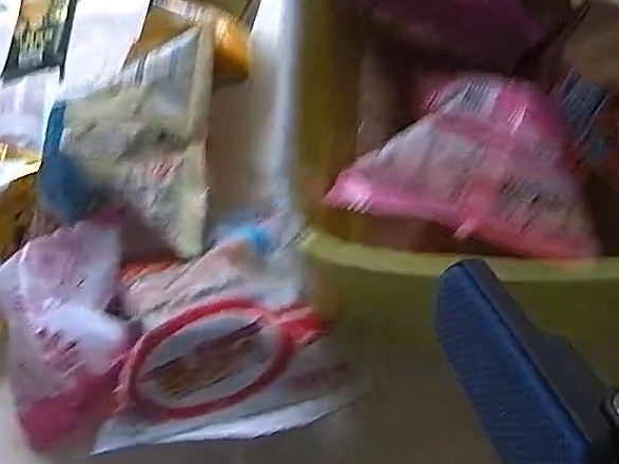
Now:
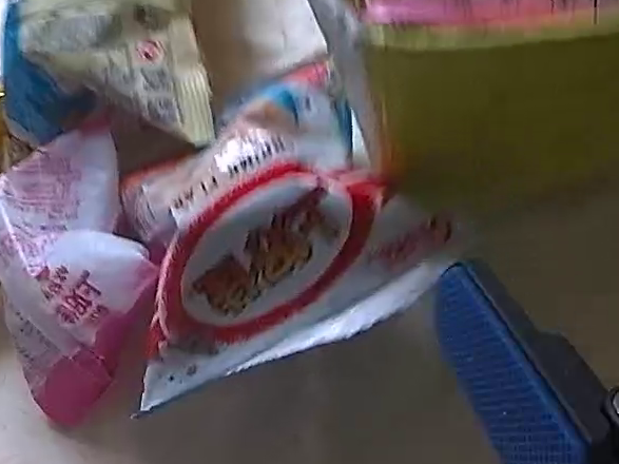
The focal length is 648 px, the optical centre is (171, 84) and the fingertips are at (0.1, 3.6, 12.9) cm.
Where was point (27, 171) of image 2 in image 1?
[47, 244]
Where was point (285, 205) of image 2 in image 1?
[229, 330]
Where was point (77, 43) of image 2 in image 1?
[105, 153]
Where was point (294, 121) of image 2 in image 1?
[258, 260]
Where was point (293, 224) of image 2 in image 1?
[233, 345]
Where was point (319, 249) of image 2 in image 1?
[248, 368]
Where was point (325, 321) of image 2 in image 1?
[241, 420]
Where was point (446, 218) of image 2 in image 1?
[356, 363]
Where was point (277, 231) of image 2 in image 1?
[220, 348]
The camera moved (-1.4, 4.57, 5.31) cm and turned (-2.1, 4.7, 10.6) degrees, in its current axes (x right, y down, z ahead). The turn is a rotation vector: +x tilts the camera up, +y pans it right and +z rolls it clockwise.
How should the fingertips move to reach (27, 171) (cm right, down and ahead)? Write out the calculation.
In image 1: (47, 244)
Lens distortion: too large to triangulate
Estimated depth ≈ 25.4 cm
Right of the camera ≈ -5.8 cm
Down from the camera ≈ 3.5 cm
Offset = (right, down, depth) - fingertips = (-5.8, 3.5, 25.4) - (0.1, 3.6, 12.9) = (-5.9, -0.1, 12.5) cm
Is that point where the fingertips would close? no
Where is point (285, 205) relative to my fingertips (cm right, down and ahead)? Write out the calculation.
In image 1: (229, 330)
Lens distortion: too large to triangulate
Estimated depth ≈ 18.2 cm
Right of the camera = (x - centre x) * depth / focal length = (285 - 171) * 18.2 / 648 = 3.2 cm
Down from the camera = (y - centre y) * depth / focal length = (205 - 84) * 18.2 / 648 = 3.4 cm
Offset = (right, down, depth) - fingertips = (3.2, 3.4, 18.2) - (0.1, 3.6, 12.9) = (3.1, -0.2, 5.3) cm
Is that point where the fingertips would close? no
